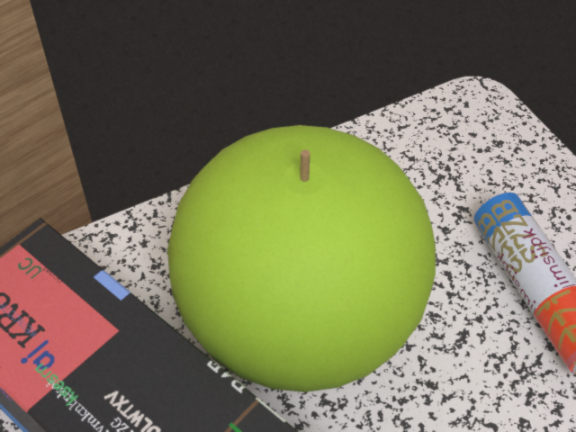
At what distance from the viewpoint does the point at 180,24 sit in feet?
4.66

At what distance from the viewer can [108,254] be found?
0.31 m

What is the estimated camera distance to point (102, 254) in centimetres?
31.0

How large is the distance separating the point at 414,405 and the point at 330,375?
0.05 metres

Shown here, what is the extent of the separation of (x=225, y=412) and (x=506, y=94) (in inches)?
7.75

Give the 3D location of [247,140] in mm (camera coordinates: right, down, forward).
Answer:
(-12, -22, 253)

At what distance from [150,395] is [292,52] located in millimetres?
1185

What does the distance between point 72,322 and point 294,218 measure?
0.07 meters

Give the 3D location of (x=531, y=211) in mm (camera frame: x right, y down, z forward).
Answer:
(91, -2, 324)

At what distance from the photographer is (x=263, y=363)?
23.7 cm

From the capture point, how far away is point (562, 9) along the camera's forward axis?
4.765 feet

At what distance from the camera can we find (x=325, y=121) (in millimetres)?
1288

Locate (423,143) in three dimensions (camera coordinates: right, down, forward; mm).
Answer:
(54, -29, 345)

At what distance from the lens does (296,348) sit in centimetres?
23.2

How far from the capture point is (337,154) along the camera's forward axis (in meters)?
0.24

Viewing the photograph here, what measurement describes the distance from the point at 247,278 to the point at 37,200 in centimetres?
39.4

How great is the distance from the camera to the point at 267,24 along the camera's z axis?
1.42m
